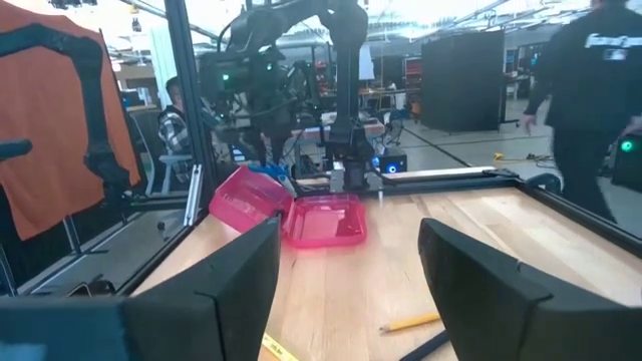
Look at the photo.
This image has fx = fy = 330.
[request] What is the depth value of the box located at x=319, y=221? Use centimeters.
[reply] 65.1 cm
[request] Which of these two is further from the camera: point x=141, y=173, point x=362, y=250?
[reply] point x=141, y=173
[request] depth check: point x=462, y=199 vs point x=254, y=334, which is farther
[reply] point x=462, y=199
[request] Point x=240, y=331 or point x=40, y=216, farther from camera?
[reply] point x=40, y=216
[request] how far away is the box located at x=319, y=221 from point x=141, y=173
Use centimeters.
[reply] 288.6 cm
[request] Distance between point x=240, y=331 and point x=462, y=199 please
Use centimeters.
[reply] 70.0 cm
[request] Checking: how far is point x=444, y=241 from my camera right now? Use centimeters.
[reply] 8.5 cm
